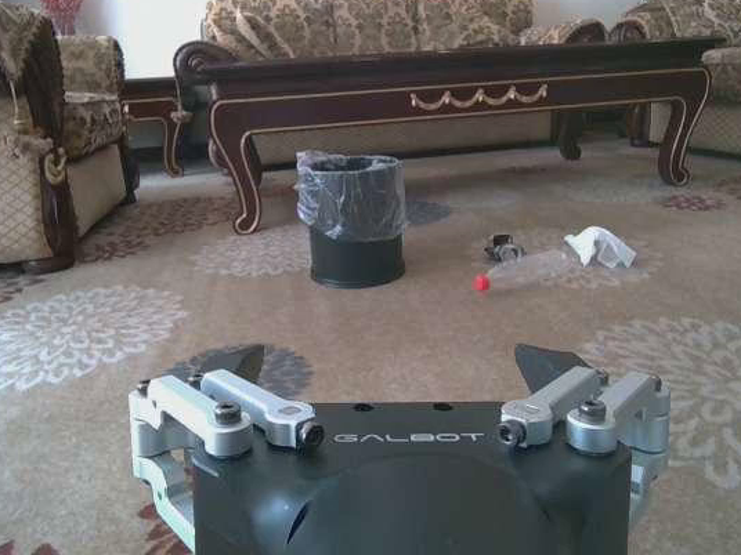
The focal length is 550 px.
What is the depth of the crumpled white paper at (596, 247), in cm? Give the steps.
Physical size ≈ 13.7 cm
Edges: (568, 247), (629, 247)
Size in the image = 629 − 568 = 61 px
Depth = focal length × physical size / size in the image = 550 × 13.7 / 61 = 123.5 cm
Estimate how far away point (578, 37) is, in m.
2.88
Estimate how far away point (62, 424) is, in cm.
76.2
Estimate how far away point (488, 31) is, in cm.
321.9
